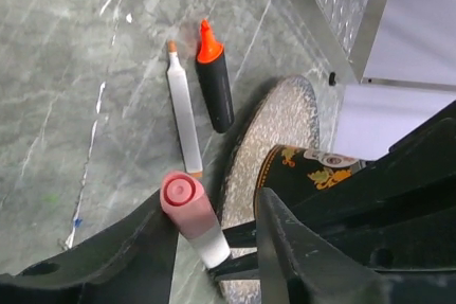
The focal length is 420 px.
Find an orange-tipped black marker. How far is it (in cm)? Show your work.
Position in the image: (214, 85)
Edge pixels: (198, 78), (226, 74)
Size in the image = √((226 − 198)² + (78 − 74)²) = 28 px
Actual size ≈ 2.3 cm
Distance = focal length × actual size / size in the image = 420 × 2.3 / 28 = 34.5 cm
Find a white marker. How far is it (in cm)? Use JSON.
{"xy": [183, 106], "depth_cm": 30.1}
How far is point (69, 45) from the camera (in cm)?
21.4
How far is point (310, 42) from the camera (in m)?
0.55
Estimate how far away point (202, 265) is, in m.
0.39
